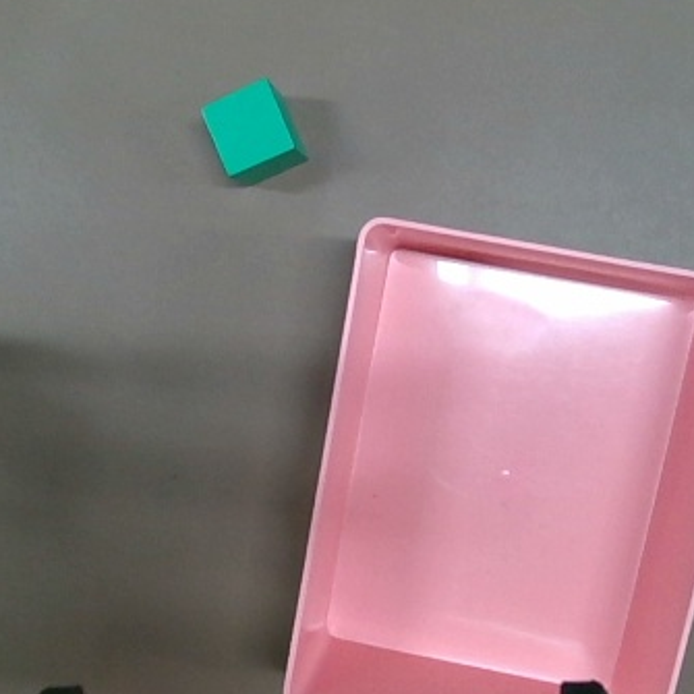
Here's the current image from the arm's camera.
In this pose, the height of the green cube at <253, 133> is 5.0 cm.
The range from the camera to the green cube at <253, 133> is 52.1 cm.
